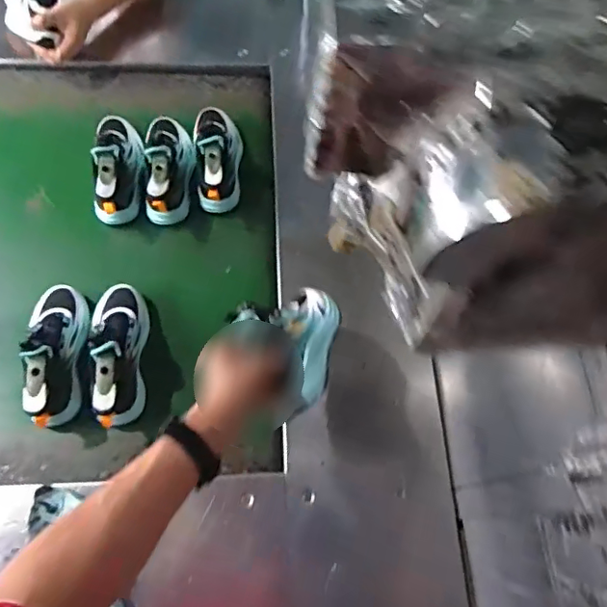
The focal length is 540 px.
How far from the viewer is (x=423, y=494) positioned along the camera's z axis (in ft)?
2.56

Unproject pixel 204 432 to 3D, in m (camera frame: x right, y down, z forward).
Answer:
(-0.093, 0.120, 0.509)

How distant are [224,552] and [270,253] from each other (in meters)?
0.47

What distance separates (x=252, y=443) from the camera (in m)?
0.81

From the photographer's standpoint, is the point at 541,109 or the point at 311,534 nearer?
the point at 541,109

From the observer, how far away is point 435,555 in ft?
2.48

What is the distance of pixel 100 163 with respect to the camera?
0.88 m

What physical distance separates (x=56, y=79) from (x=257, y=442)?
79.3cm

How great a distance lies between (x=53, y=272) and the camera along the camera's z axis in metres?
0.95

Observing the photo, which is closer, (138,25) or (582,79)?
(582,79)

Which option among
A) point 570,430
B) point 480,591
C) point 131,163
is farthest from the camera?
point 131,163

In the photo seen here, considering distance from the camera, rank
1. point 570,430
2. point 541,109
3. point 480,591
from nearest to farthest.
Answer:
1. point 541,109
2. point 570,430
3. point 480,591

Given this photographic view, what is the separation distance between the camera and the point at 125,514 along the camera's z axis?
1.394ft

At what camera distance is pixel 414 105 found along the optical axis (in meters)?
0.27

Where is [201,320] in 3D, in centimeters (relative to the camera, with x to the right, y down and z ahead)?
(-17.6, 2.9, 93.1)

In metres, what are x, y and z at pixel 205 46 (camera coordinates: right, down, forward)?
(-0.216, -0.567, 1.176)

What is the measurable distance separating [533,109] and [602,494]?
1.159 ft

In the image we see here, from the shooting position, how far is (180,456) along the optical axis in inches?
18.83

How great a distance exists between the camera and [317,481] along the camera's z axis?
0.78 meters

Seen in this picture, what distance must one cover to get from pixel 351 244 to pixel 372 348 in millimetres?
363

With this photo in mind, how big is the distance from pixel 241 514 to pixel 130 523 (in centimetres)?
36.4

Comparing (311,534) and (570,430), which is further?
(311,534)

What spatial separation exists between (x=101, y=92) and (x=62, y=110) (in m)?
0.08
